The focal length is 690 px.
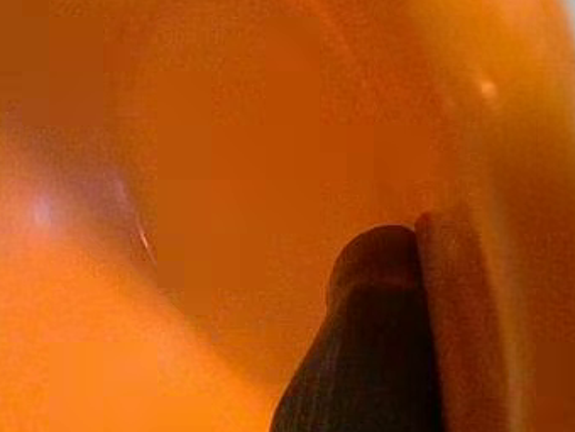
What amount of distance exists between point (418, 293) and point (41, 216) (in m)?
0.129

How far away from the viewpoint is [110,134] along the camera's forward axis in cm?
16.2

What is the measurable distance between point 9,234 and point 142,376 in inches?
1.96

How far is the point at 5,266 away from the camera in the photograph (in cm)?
18.2

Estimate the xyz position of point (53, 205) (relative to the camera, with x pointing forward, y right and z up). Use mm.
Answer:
(176, -57, 3)

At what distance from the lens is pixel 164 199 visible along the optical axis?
160 millimetres

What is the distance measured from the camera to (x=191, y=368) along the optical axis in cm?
16.5

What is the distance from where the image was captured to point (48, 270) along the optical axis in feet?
0.585

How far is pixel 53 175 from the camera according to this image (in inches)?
6.82

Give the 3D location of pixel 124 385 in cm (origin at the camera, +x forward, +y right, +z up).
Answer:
(16.9, -3.8, -4.0)

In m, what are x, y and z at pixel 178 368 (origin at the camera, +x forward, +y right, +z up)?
(0.166, -0.025, -0.036)

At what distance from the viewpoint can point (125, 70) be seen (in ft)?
0.490

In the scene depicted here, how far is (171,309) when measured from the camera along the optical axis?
6.61 inches

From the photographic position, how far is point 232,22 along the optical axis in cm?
12.4

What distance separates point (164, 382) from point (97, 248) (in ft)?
0.120
